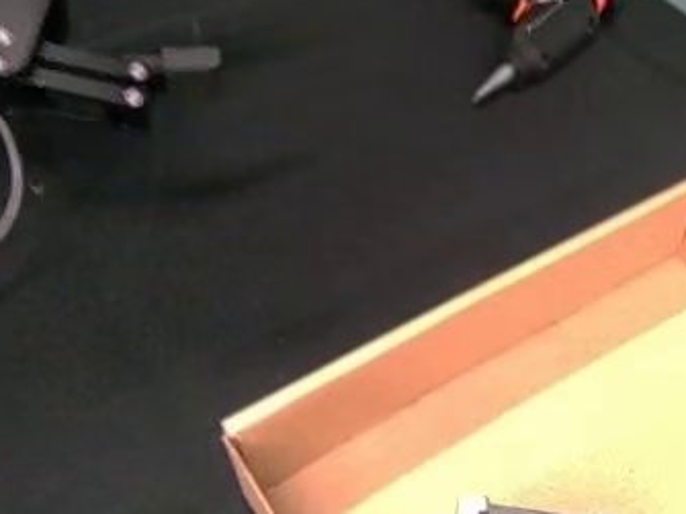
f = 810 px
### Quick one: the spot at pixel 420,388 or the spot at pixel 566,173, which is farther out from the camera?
spot at pixel 566,173

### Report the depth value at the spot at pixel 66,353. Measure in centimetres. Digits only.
30.9

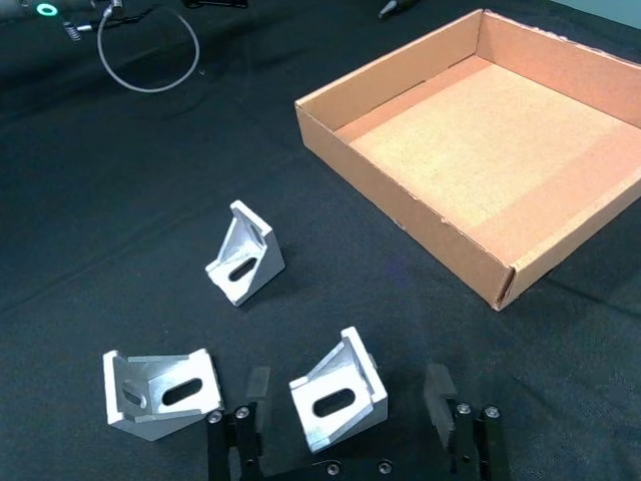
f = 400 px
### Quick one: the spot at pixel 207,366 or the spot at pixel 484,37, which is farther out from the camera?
spot at pixel 484,37

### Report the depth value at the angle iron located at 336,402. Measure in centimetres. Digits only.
20.1

